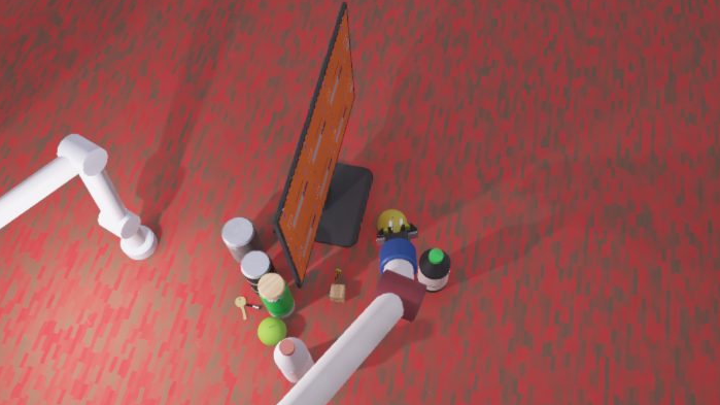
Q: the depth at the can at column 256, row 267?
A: Around 1.3 metres.
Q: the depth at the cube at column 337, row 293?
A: Around 1.4 metres.
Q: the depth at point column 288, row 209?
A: Around 1.1 metres.
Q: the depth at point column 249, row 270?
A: Around 1.3 metres.
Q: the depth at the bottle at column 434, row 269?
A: Around 1.3 metres.
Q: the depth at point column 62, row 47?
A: Around 1.8 metres.
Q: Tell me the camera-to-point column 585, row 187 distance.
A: It's about 1.5 metres away.
